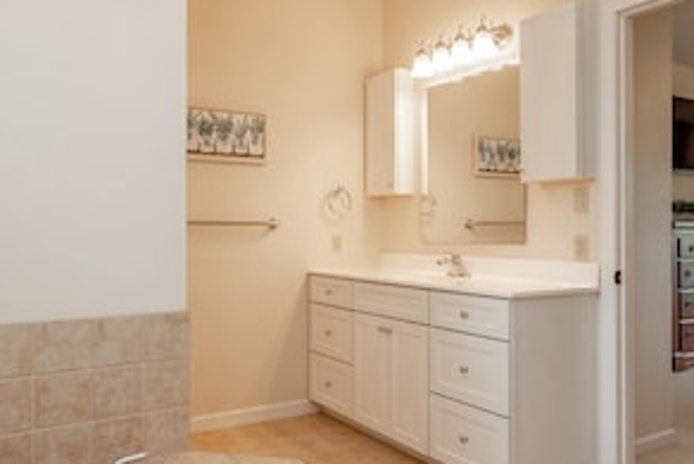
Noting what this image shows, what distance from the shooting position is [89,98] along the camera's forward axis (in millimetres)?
1587

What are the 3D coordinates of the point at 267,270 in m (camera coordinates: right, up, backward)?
(-0.47, -0.21, -3.40)

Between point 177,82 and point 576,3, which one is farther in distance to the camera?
point 576,3

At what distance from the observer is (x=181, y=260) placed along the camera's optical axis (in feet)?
5.66

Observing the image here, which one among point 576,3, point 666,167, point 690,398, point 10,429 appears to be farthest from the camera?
point 690,398

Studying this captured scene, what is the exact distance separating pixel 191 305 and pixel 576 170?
1998 mm

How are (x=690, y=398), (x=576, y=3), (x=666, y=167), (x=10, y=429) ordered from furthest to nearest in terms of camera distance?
(x=690, y=398) → (x=666, y=167) → (x=576, y=3) → (x=10, y=429)

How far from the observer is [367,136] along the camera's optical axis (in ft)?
12.2

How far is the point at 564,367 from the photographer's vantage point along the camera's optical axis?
2.51 m

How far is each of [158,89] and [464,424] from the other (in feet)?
5.86

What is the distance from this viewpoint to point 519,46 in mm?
2912

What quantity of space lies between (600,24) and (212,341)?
7.93 feet

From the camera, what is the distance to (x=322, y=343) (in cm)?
341

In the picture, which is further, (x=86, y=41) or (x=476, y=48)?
(x=476, y=48)

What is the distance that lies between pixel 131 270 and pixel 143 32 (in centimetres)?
67

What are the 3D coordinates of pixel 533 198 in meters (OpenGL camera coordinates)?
(0.88, 0.16, -2.92)

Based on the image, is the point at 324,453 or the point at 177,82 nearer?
the point at 177,82

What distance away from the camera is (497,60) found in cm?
308

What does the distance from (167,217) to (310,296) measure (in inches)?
74.3

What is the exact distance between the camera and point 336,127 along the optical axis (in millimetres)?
3663

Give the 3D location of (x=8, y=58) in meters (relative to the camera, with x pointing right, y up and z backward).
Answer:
(-0.87, 0.45, -1.49)

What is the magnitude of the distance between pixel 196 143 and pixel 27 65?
1644 mm

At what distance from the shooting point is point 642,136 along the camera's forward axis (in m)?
3.01
